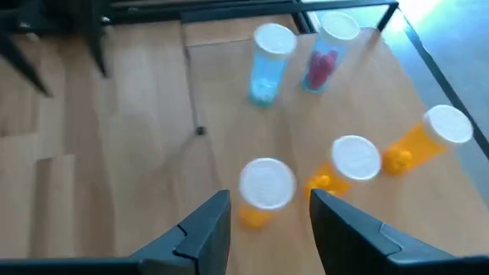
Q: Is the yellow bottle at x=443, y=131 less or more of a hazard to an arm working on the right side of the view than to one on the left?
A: more
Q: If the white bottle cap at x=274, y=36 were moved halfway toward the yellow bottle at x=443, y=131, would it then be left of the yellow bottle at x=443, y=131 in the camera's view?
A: yes
